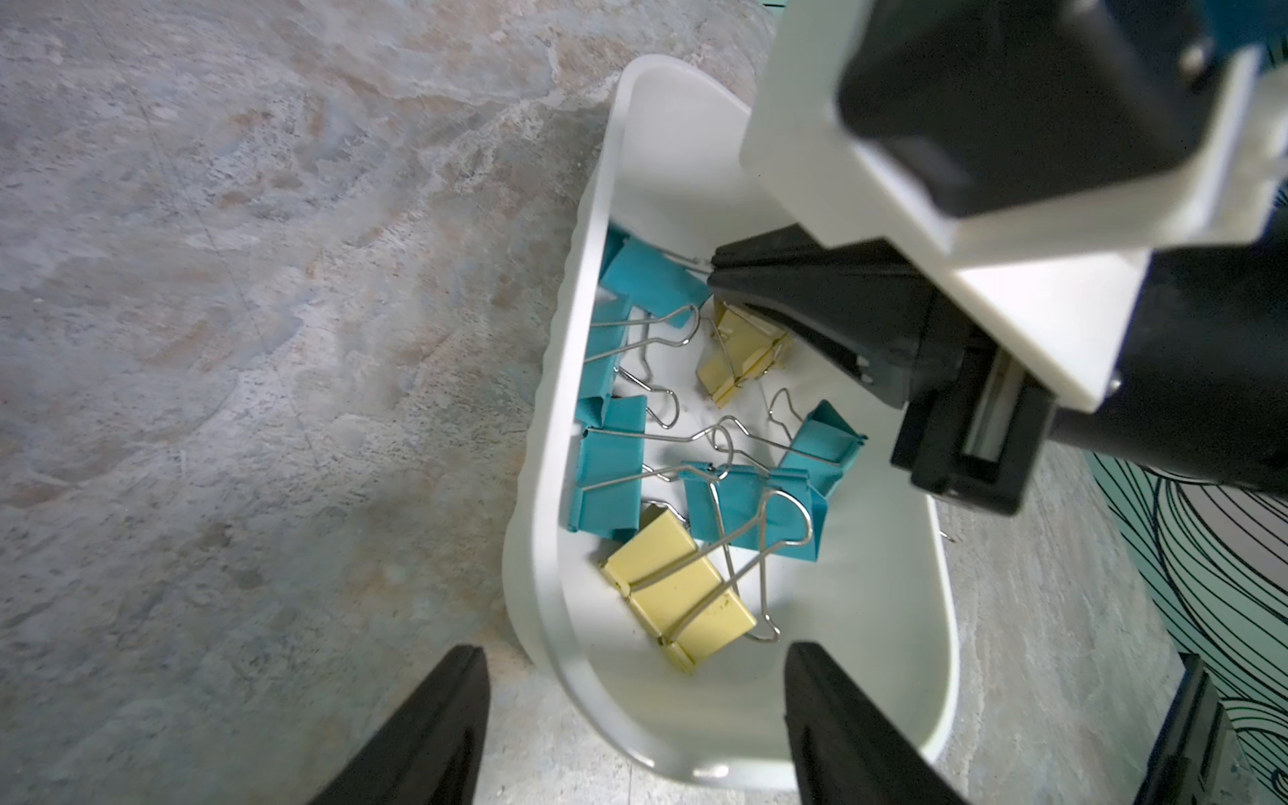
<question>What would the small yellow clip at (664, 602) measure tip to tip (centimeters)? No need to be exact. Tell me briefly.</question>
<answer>My estimate is 5 cm.</answer>
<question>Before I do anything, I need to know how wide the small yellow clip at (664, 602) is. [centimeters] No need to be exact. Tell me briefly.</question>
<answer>I'd put it at 3 cm.</answer>
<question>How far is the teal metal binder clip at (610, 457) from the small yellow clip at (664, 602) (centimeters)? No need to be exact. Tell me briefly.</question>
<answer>I get 5 cm.</answer>
